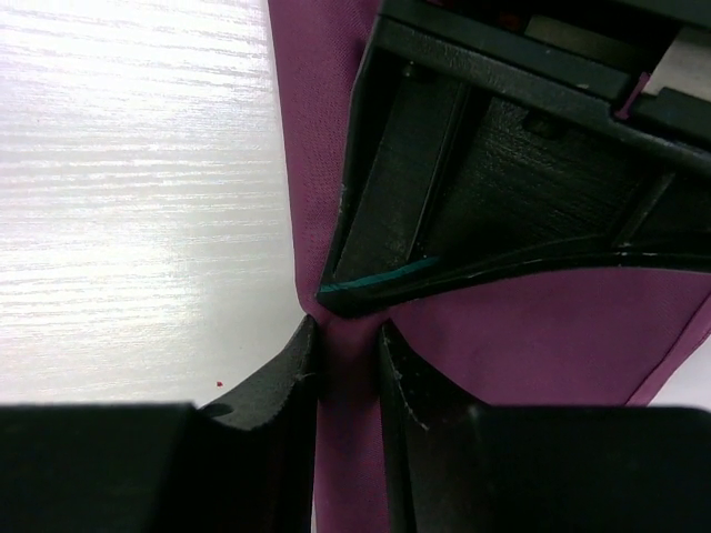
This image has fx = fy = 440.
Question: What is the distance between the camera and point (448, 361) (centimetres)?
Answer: 17

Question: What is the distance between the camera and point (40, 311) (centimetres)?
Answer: 13

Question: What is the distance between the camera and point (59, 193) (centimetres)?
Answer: 13

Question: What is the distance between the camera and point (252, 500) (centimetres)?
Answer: 6

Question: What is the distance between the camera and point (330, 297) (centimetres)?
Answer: 13

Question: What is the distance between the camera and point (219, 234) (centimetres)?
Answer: 14

